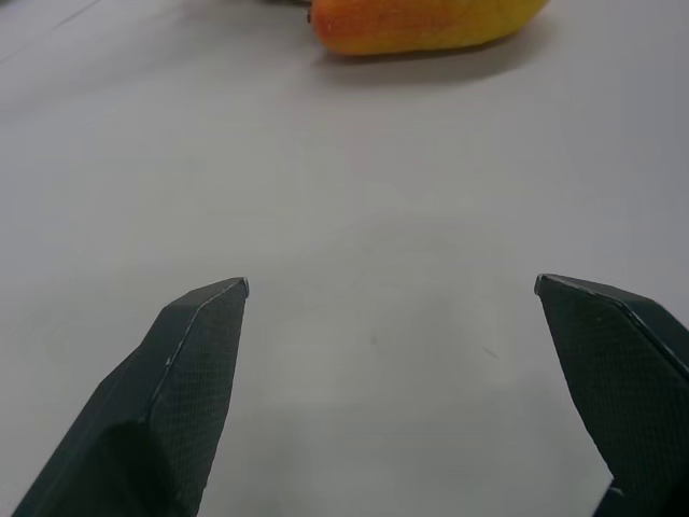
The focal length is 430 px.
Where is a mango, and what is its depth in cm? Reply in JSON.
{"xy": [425, 25], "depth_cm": 19.0}
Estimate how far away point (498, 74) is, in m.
0.203
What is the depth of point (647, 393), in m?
0.064
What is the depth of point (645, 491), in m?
0.065
